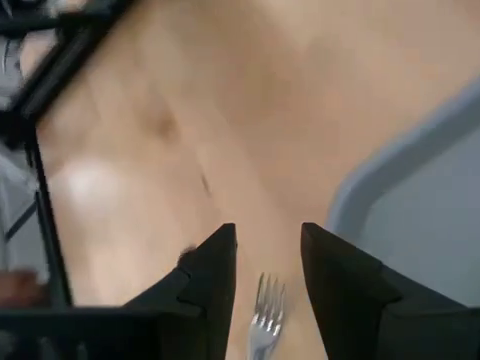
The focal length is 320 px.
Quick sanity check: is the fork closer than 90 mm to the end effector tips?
No.
